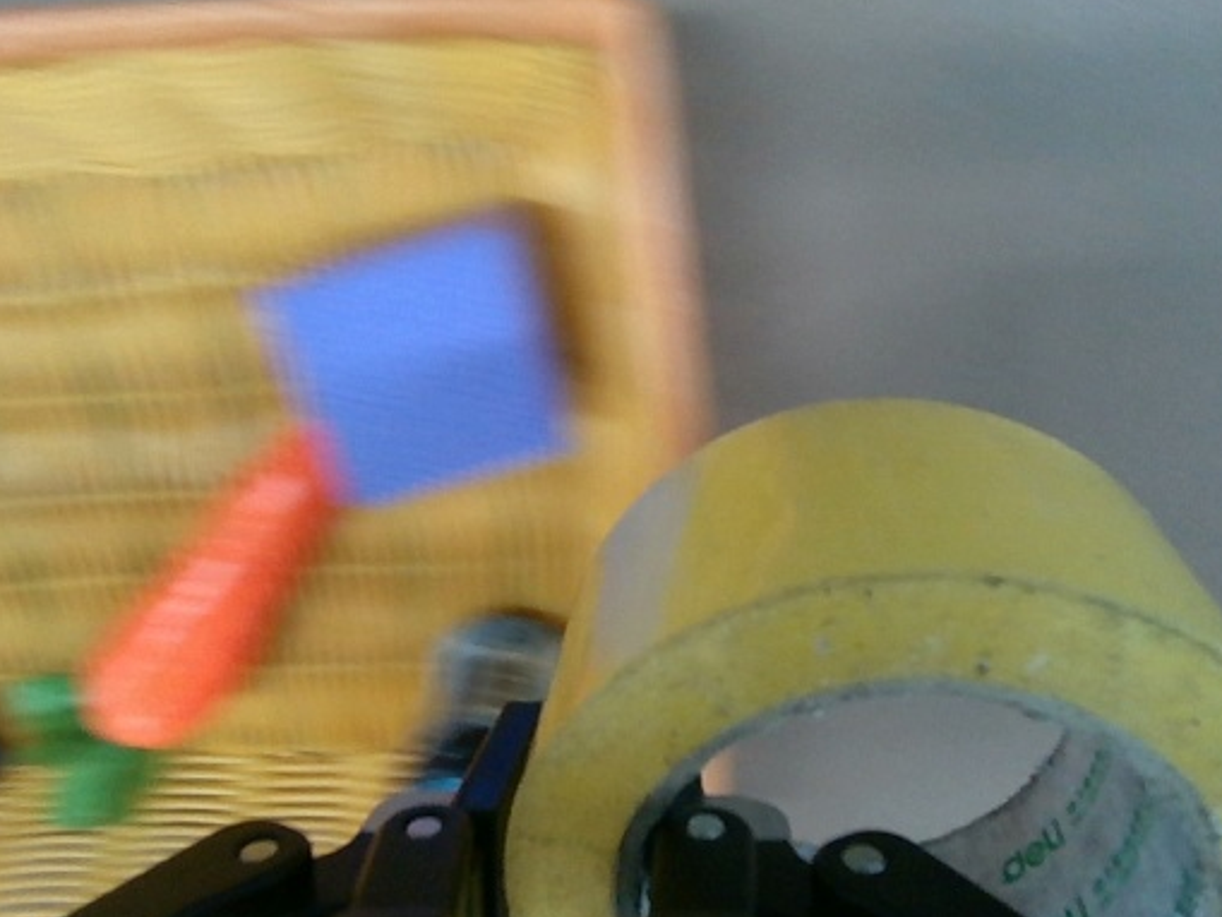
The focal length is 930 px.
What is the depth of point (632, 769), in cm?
11.1
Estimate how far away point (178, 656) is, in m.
0.28
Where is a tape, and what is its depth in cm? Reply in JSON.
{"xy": [853, 550], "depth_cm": 10.3}
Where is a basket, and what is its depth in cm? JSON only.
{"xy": [97, 174], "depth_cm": 26.2}
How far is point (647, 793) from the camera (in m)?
0.11
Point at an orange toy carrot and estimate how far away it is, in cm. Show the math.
Position in the image: (188, 642)
Edges: (174, 560), (267, 636)
Size in the image = sqrt((267 - 174)**2 + (636 - 560)**2) = 120 px
True size ~ 3.6 cm
Depth = focal length * true size / size in the image = 930 * 3.6 / 120 = 27.9 cm
